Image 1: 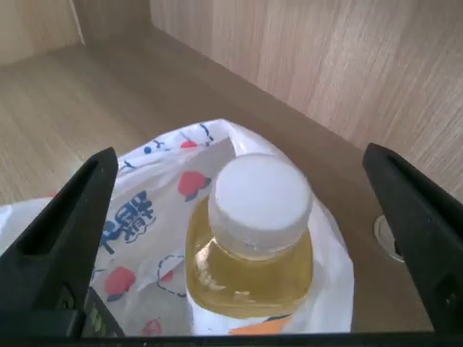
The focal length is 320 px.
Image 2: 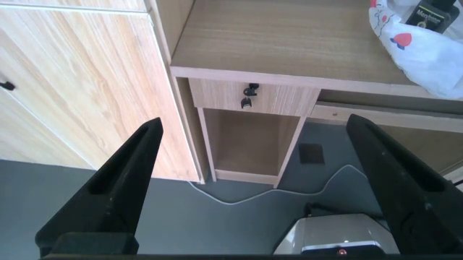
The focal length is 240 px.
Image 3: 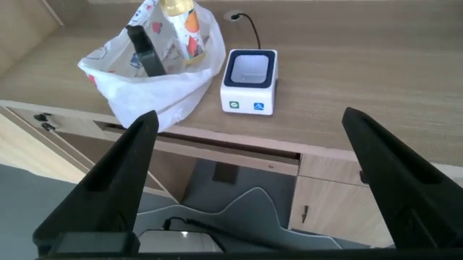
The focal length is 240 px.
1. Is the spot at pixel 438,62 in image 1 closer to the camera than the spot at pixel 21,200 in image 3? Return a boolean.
true
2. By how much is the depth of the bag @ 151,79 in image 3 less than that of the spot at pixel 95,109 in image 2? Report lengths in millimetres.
201 mm
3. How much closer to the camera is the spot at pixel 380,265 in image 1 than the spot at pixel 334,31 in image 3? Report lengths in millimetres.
264 mm
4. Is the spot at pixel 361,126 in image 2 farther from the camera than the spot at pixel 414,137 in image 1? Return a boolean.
false
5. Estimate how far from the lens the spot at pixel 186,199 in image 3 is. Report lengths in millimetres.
1104 mm
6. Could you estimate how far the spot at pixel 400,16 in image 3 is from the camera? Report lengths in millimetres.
571 mm
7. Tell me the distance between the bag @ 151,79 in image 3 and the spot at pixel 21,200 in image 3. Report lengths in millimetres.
1347 mm
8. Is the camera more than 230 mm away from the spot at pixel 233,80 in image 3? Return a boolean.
true
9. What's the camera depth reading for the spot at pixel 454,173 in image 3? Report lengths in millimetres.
354 mm
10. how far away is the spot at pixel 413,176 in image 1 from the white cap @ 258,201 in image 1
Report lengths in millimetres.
50 mm
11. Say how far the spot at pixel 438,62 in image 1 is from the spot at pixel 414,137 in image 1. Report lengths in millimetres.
81 mm
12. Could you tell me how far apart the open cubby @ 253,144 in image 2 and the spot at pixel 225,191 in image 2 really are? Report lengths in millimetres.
244 mm
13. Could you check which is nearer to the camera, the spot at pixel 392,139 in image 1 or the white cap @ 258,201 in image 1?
the white cap @ 258,201 in image 1
